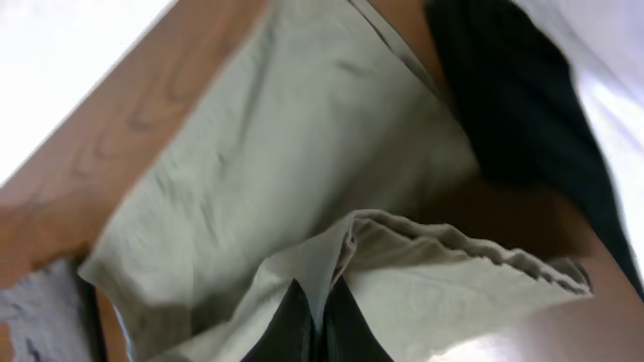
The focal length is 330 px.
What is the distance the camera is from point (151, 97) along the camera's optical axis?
17.46 inches

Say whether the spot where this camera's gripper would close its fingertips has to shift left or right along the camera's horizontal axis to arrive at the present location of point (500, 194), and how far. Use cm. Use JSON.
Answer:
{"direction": "right", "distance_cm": 12.9}

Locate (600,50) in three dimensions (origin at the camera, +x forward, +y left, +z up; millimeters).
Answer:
(180, -157, 72)

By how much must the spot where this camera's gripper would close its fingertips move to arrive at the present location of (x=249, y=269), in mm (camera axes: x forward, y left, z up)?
(264, 77, -65)

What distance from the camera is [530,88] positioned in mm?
202

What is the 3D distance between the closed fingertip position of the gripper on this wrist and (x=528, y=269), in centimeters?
17.5

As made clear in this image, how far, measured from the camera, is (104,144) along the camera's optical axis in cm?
51.3

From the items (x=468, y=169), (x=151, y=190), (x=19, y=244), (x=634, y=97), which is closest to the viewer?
(x=634, y=97)

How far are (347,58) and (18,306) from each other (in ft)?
2.24

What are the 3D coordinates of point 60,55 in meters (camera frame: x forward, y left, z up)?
(0.437, 0.349, 0.168)

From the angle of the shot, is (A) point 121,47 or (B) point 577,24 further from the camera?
(A) point 121,47

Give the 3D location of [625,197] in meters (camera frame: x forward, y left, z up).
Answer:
(0.182, -0.173, -0.010)

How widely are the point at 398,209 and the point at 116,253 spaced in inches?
17.92

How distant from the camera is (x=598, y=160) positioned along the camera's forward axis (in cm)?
18.7

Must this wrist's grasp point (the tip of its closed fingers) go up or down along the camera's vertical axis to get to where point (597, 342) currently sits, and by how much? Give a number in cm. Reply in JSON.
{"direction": "down", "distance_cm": 6.8}

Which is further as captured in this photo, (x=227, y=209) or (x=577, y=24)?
(x=227, y=209)

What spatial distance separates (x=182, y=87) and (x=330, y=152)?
229 millimetres

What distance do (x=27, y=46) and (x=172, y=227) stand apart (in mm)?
290

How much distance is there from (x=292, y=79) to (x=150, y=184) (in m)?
0.27

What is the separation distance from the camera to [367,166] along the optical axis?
0.28 m

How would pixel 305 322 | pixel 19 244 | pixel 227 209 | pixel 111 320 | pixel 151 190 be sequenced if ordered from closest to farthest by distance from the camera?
pixel 305 322 < pixel 227 209 < pixel 151 190 < pixel 111 320 < pixel 19 244

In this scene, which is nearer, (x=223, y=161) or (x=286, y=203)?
(x=286, y=203)

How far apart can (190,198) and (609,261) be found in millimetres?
400

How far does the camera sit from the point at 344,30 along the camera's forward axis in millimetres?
290

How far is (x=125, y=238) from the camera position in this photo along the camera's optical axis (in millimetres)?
490

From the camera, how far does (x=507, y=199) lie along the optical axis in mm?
228

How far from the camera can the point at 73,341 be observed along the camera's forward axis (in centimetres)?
52.4
